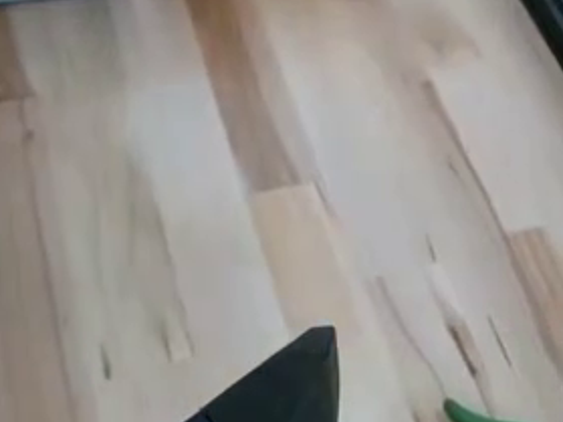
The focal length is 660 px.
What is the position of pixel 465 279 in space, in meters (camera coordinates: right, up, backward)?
(0.097, -0.036, -0.331)

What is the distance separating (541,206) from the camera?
358mm

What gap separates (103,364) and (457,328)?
166 mm

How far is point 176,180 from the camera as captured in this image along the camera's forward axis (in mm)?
352

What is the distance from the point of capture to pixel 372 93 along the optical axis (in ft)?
1.29

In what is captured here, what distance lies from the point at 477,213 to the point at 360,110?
92mm

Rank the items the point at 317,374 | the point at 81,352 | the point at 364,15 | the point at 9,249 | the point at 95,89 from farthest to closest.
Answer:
the point at 364,15 > the point at 95,89 > the point at 9,249 > the point at 81,352 > the point at 317,374

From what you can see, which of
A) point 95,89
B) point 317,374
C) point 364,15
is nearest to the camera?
point 317,374

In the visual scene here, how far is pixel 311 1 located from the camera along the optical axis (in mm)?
429

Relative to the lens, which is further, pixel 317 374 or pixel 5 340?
pixel 5 340

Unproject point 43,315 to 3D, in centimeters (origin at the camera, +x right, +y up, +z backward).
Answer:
(-10.4, -4.8, -31.1)

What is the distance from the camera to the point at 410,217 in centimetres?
34.9

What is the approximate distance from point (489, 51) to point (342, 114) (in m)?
0.12

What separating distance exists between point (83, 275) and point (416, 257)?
0.532 ft

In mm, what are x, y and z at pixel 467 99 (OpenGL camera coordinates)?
(116, 69, -396)

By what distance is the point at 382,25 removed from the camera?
422mm

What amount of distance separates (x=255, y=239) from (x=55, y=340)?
0.332ft

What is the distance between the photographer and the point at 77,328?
30.8cm

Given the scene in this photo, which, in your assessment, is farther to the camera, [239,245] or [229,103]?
[229,103]

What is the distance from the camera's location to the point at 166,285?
1.055 ft

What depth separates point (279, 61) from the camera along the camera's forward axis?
40.0 centimetres

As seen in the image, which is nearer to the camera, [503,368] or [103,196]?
[503,368]

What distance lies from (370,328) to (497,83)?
191 millimetres
